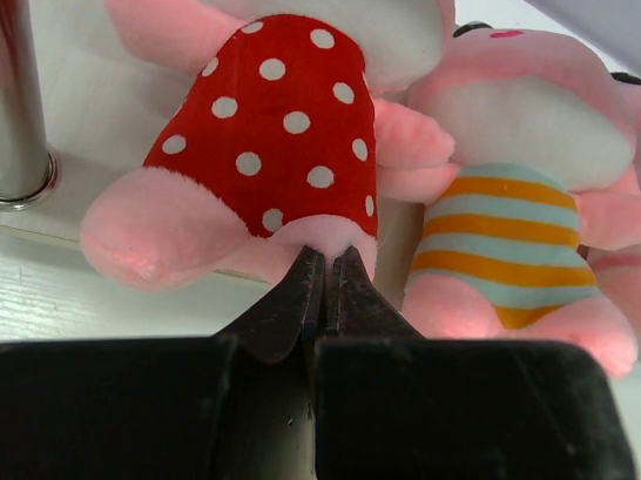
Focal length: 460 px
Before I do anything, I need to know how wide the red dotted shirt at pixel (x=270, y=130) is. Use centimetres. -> approximately 6.9 cm
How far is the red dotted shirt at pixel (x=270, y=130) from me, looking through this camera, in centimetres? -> approximately 14.4 cm
